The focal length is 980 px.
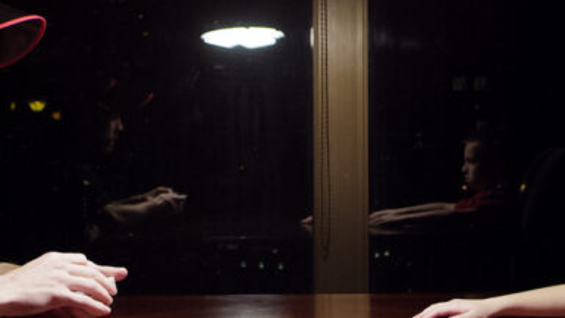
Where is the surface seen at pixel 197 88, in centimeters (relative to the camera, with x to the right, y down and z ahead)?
(-27, -22, 309)

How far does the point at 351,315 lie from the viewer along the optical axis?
1.76m

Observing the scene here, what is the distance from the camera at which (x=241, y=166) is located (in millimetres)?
3140

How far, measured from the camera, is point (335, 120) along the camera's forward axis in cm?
278

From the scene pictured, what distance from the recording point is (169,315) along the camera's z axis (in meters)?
1.77

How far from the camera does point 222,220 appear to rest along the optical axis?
3.21 meters

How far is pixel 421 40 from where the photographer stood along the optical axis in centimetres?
302

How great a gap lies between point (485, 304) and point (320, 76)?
1200 mm

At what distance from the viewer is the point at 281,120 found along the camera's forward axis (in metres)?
2.96

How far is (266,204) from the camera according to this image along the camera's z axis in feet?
10.2

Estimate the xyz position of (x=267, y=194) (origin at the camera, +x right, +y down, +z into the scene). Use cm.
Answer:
(-5, 11, 308)

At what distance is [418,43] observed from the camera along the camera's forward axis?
3.01 m

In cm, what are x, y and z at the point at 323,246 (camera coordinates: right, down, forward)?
(11, 25, 278)
